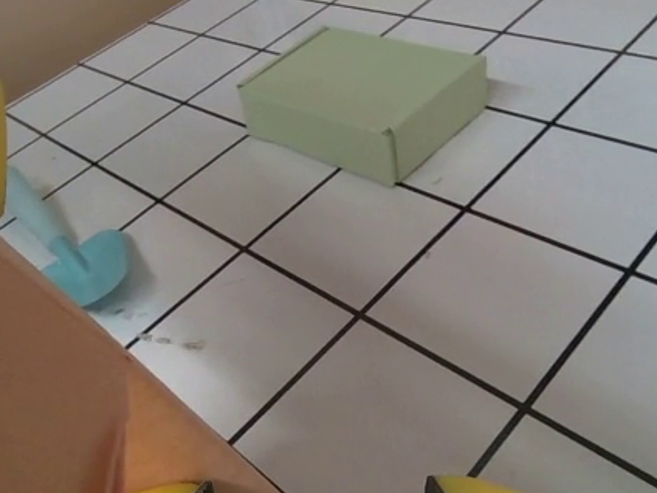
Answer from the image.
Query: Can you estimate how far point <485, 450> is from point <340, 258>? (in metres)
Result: 0.148 metres.
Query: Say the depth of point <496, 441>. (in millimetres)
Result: 267 millimetres.
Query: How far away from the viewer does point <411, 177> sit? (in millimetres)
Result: 413 millimetres.
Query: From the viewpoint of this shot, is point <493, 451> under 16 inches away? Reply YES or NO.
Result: YES.
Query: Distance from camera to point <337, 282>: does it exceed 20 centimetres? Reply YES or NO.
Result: YES.
